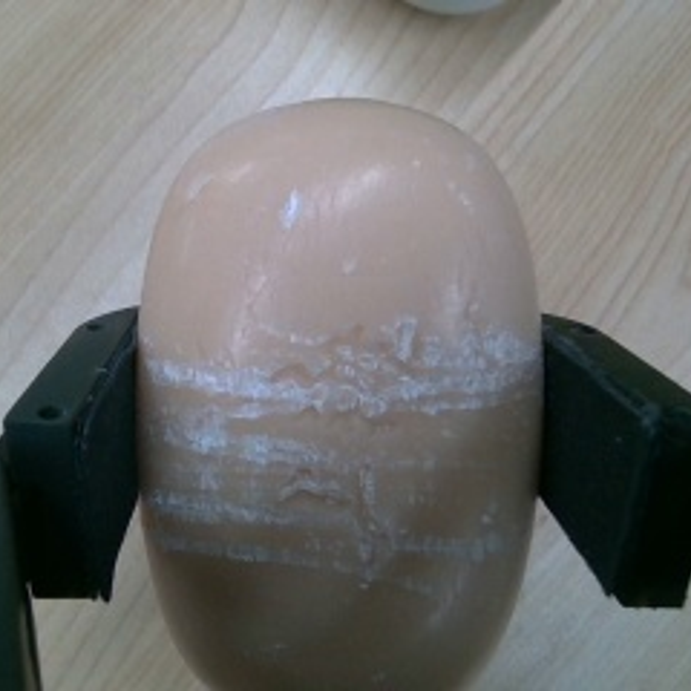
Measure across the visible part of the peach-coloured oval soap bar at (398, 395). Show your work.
Real size ≈ 5.0 cm
Endpoints: (139, 395), (539, 395)
Apparent size = 539 - 139 = 400 px
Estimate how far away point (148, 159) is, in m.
0.158
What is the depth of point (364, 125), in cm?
7.9
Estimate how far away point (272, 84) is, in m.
0.157
